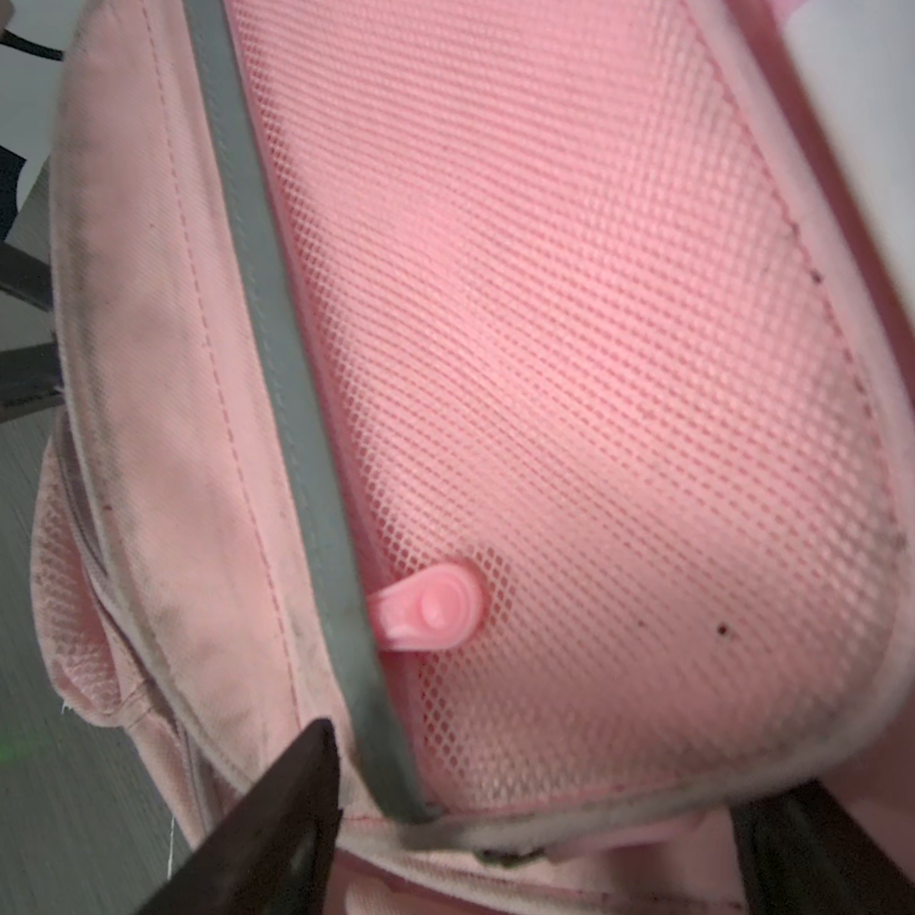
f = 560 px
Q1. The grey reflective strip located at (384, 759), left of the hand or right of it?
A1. left

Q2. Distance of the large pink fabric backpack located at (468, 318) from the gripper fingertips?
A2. 67 mm

